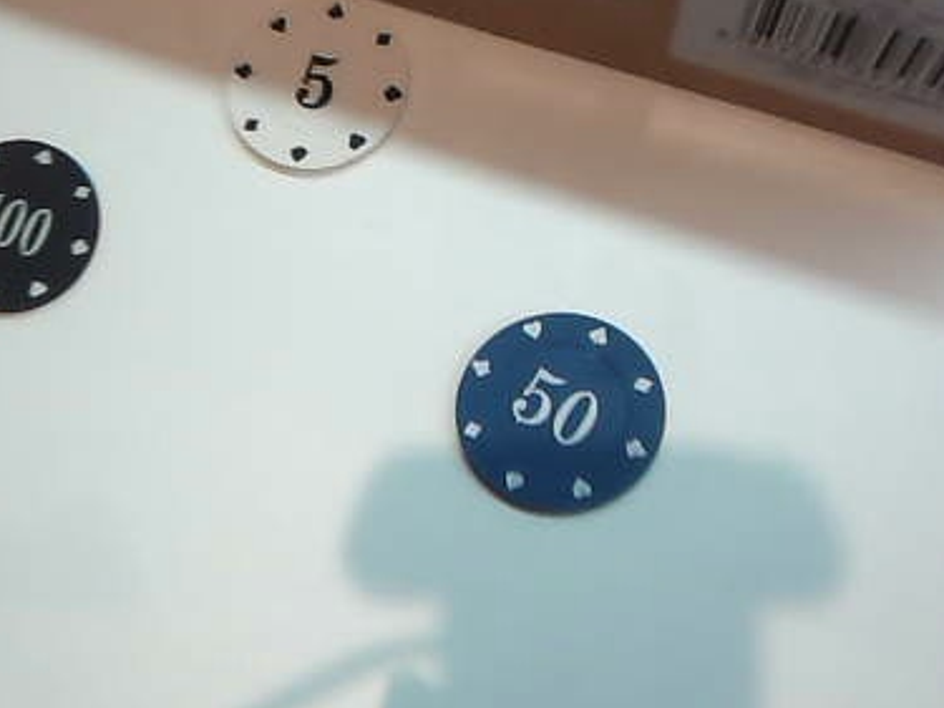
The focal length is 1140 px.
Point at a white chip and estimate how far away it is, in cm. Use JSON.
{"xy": [318, 74], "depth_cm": 23.7}
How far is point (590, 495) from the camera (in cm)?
21.0
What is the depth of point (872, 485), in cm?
20.3
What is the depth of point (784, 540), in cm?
20.4
